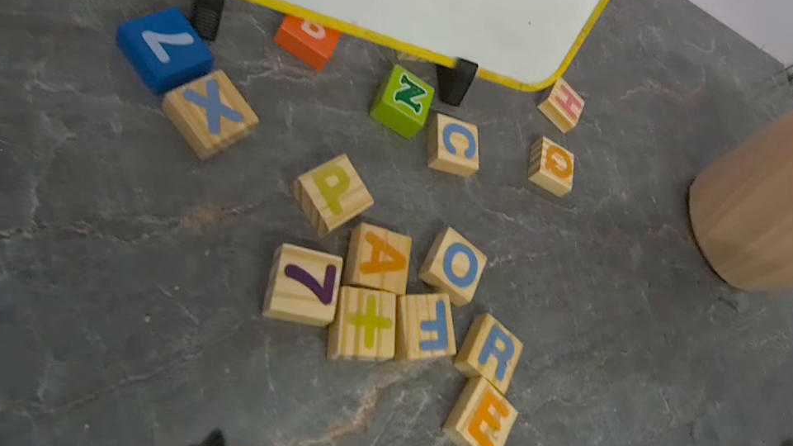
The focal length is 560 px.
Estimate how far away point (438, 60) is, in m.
0.36
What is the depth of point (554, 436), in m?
0.32
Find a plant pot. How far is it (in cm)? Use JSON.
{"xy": [775, 232], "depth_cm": 42.1}
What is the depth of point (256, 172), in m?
0.28
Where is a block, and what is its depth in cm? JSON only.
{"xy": [170, 56], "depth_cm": 25.9}
